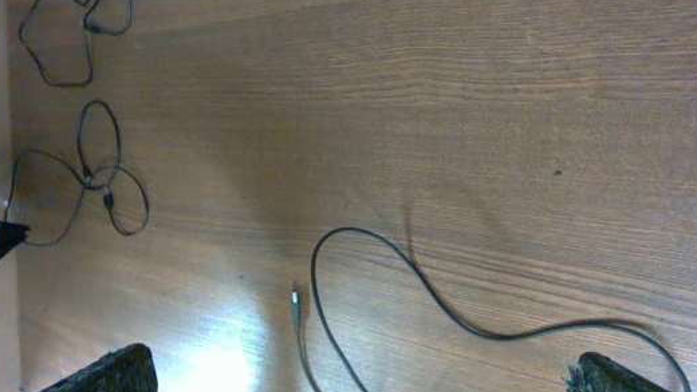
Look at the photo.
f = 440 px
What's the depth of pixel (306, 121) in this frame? Approx. 0.481 m
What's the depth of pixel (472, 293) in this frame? Approx. 0.392 m
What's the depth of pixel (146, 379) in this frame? Approx. 0.093 m
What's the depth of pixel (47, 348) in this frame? Approx. 0.798 m
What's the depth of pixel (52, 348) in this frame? Approx. 0.789 m
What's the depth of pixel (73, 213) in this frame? Approx. 0.730 m
